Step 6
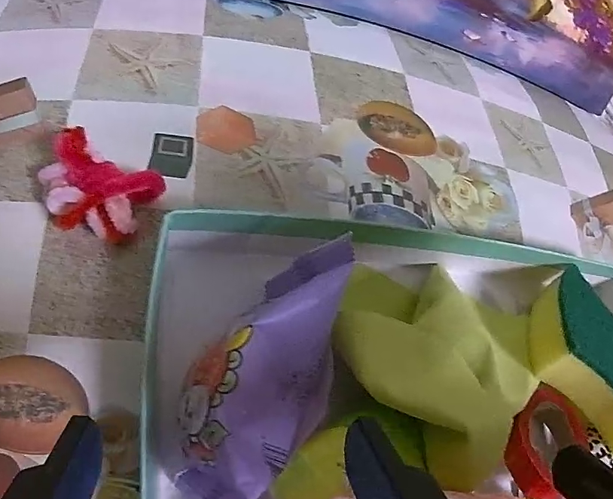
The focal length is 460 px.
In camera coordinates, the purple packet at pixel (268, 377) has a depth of 0.133m.
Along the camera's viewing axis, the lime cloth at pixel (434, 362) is 0.165m out.
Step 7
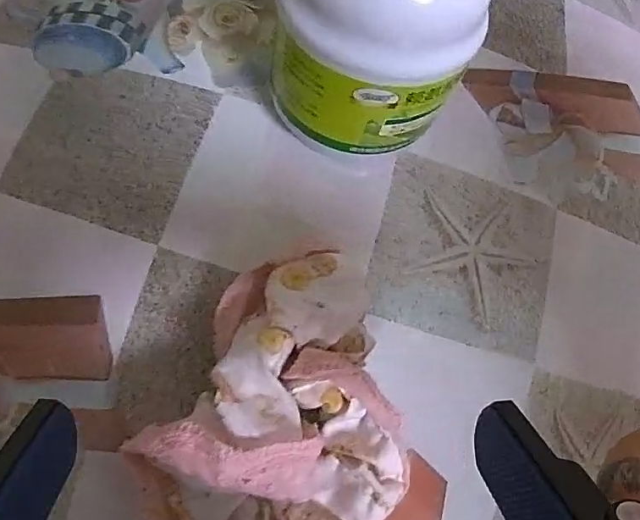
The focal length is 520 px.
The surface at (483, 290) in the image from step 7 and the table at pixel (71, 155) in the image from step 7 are 0.151m apart.
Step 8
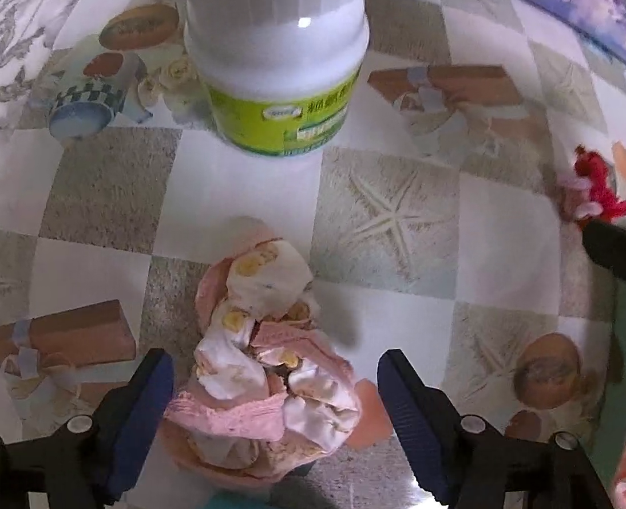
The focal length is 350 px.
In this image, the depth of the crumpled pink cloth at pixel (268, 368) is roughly 0.117m.
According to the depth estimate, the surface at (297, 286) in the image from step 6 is 0.144m from the camera.
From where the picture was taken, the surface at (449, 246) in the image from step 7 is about 0.175m away.
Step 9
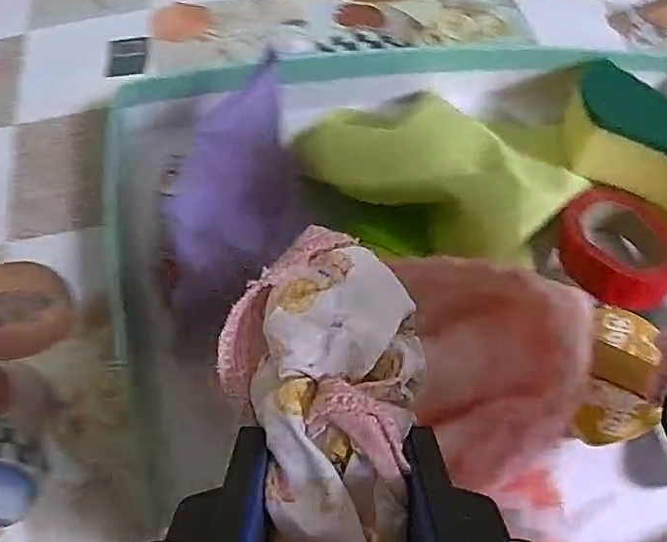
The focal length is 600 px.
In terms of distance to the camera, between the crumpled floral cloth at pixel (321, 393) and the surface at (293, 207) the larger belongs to the surface at (293, 207).
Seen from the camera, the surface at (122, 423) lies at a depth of 0.192m.
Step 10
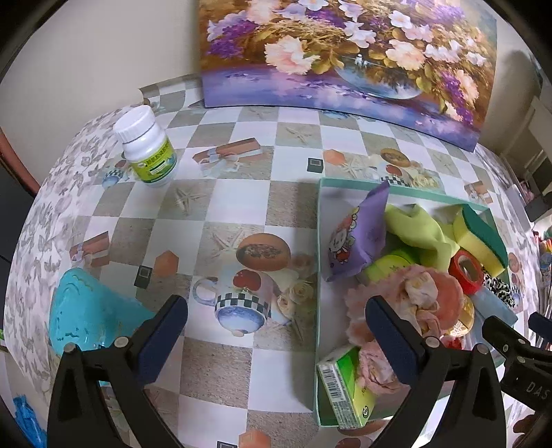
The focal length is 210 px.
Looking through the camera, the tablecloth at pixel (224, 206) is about 0.231m away.
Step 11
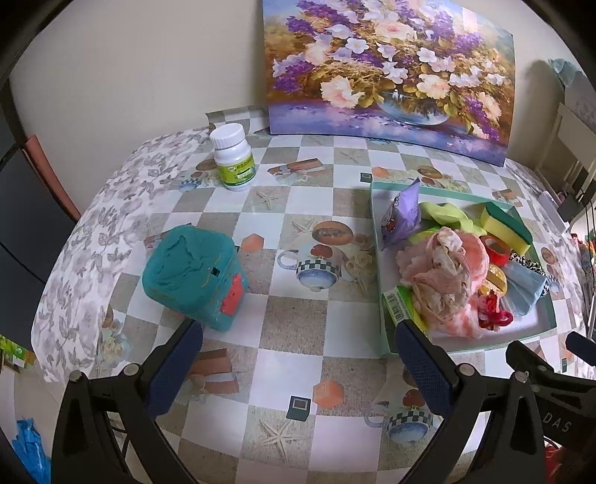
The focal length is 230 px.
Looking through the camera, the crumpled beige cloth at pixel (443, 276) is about 0.177m away.
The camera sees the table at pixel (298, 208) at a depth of 0.322m.
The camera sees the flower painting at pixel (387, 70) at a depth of 0.316m.
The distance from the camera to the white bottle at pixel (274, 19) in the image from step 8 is 0.067m.
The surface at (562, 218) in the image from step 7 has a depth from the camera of 0.184m.
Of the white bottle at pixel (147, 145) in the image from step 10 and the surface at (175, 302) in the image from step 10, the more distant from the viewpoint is the white bottle at pixel (147, 145) in the image from step 10.
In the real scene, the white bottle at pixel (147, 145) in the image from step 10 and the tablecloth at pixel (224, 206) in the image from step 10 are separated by 0.117m, point to point.
